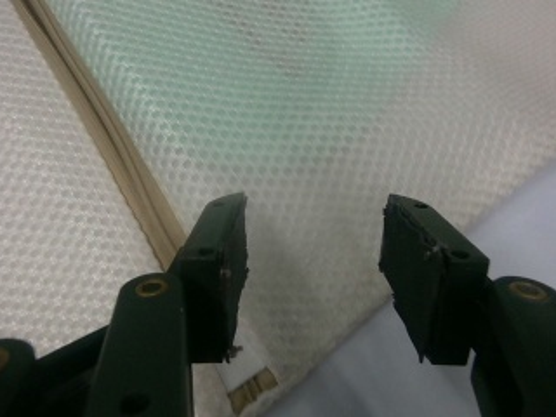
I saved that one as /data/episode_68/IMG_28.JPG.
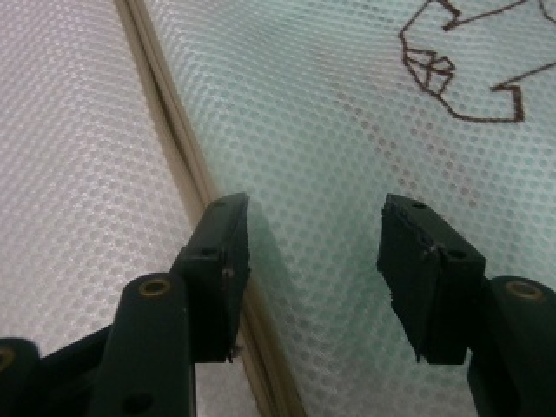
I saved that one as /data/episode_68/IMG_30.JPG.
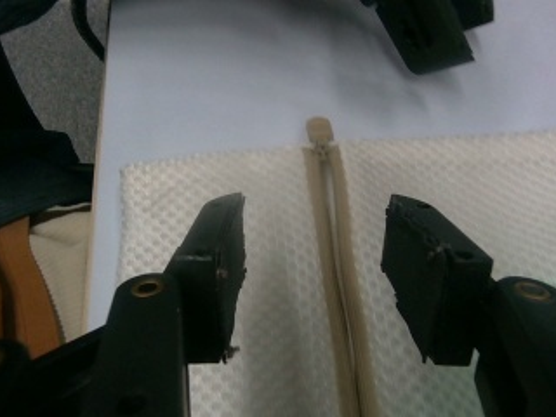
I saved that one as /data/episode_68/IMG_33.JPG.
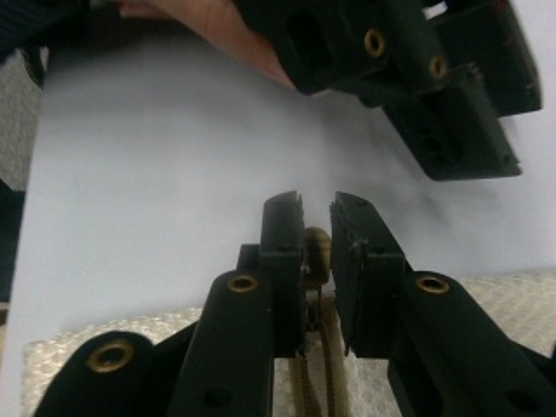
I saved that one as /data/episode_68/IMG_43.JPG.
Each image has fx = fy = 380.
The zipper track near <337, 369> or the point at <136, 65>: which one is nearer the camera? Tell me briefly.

Closer: the zipper track near <337, 369>

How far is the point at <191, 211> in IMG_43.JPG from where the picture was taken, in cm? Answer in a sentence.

Its depth is about 13.2cm.

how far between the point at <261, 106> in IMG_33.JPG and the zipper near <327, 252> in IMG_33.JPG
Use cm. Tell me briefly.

About 7.4cm.

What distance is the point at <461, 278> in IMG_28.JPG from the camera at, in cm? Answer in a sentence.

I'd estimate 7.0cm.

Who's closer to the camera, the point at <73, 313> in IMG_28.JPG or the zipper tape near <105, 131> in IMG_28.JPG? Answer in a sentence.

The closer one is the point at <73, 313> in IMG_28.JPG.

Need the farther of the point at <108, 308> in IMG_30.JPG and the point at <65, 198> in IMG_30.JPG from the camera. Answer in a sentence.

My answer is the point at <65, 198> in IMG_30.JPG.

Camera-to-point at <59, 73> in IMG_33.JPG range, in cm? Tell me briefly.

Close to 95.5cm.

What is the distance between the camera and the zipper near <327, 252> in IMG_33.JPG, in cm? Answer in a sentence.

That's 14.4cm.

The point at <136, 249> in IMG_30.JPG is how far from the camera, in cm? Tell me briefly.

Roughly 12.0cm.

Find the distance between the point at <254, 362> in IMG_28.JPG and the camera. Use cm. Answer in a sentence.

It's roughly 11.5cm from the lens.

